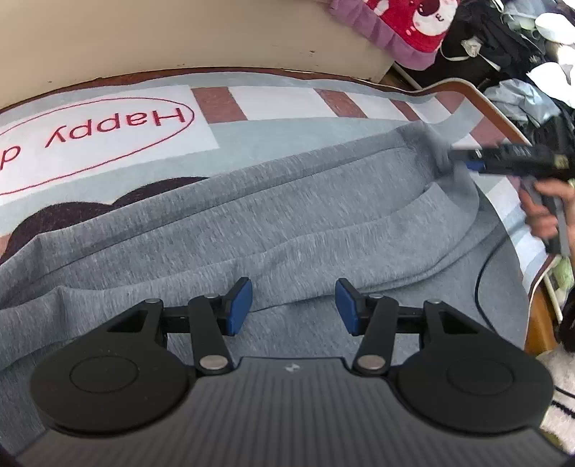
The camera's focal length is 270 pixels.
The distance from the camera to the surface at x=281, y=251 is 18.1 cm.
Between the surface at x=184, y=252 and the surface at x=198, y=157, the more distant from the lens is the surface at x=198, y=157.
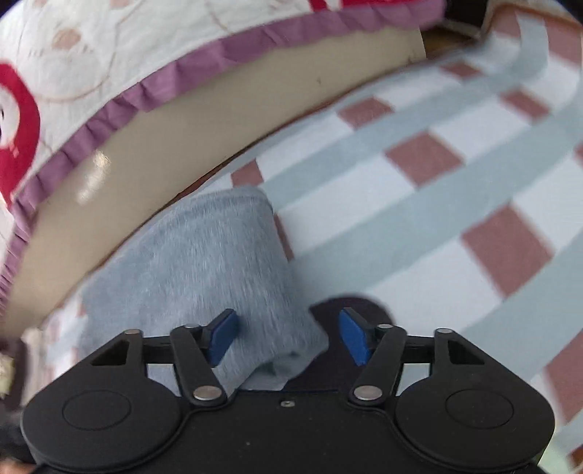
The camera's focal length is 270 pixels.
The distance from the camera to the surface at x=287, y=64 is 31.7 cm.
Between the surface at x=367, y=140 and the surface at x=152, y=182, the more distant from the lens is the surface at x=152, y=182.
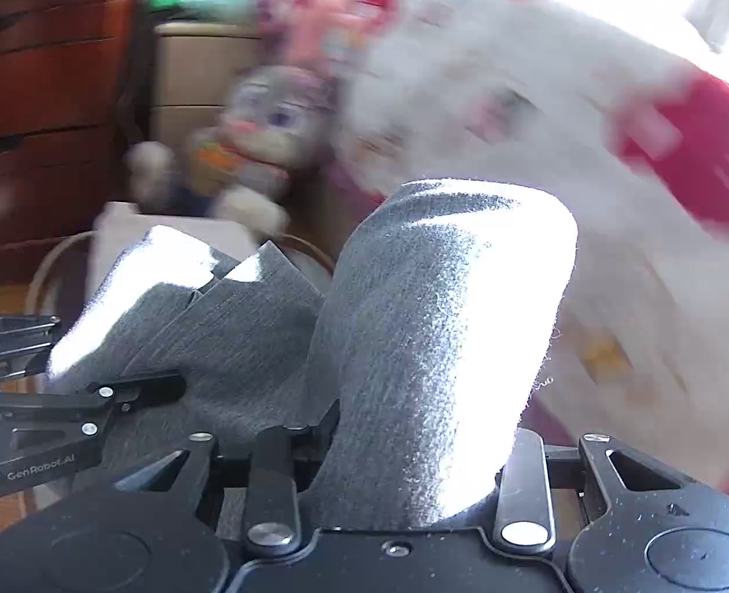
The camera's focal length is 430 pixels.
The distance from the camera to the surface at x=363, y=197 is 66.8 cm.
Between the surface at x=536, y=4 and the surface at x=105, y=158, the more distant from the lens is the surface at x=105, y=158.
